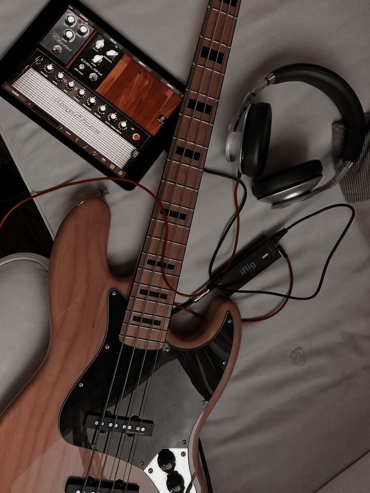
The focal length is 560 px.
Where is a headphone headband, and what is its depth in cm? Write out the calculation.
Position in the image: (336, 96)
Endpoints: (296, 63), (364, 139)
Span in pixels = √((364 - 296)² + (139 - 63)²) = 102 px
Actual span ≈ 14.3 cm
Distance from the camera = focal length · actual span / span in pixels = 560 · 14.3 / 102 = 78.5 cm
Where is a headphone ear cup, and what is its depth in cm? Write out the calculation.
Position in the image: (256, 139)
Endpoints: (251, 176), (261, 102)
Span in pixels = √((261 - 251)² + (176 - 102)²) = 75 px
Actual span ≈ 9.8 cm
Distance from the camera = focal length · actual span / span in pixels = 560 · 9.8 / 75 = 73.2 cm
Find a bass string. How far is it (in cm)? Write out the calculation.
Position in the image: (153, 275)
Endpoints: (117, 468), (209, 18)
Span in pixels = √((209 - 117)² + (468 - 18)²) = 459 px
Actual span ≈ 62.8 cm
Distance from the camera = focal length · actual span / span in pixels = 560 · 62.8 / 459 = 76.6 cm
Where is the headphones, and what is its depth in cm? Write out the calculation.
Position in the image: (260, 130)
Endpoints: (252, 192), (344, 80)
Span in pixels = √((344 - 252)² + (192 - 80)²) = 145 px
Actual span ≈ 19.9 cm
Distance from the camera = focal length · actual span / span in pixels = 560 · 19.9 / 145 = 76.9 cm
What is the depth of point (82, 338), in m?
0.739
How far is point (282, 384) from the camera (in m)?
0.874
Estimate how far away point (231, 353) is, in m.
0.793
